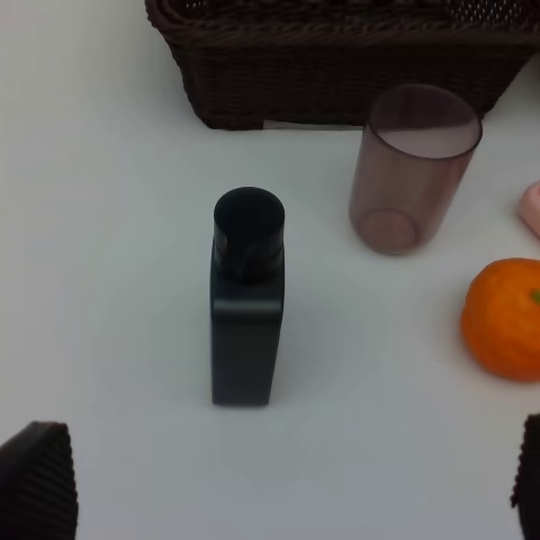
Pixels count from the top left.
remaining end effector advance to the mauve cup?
~27.8 centimetres
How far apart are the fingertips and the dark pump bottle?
~17.4 centimetres
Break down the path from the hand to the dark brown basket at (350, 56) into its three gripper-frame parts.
Right by 5.0 centimetres; up by 2.8 centimetres; forward by 38.7 centimetres
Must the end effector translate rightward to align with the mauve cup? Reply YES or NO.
YES
